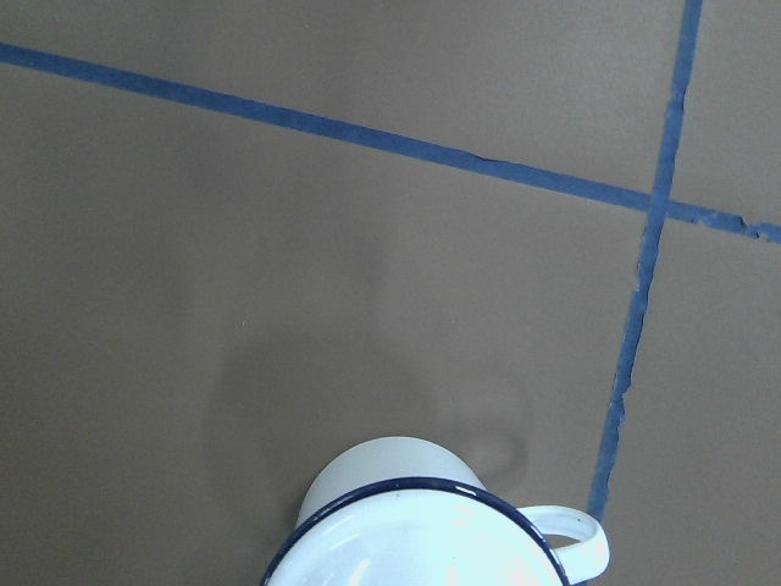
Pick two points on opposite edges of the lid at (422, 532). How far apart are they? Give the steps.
Actual size: about 8.3 cm
Endpoints: (294, 532), (538, 532)
Size in the image = 538 - 294 = 244 px
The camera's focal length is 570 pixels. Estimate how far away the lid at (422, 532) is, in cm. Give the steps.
Depth = focal length * actual size / size in the image = 570 * 8.3 / 244 = 19.4 cm
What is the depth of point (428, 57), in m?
0.295
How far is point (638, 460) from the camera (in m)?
0.296
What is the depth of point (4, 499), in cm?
27.4
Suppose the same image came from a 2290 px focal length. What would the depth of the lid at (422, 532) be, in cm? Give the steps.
Depth = focal length * actual size / size in the image = 2290 * 8.3 / 244 = 77.9 cm
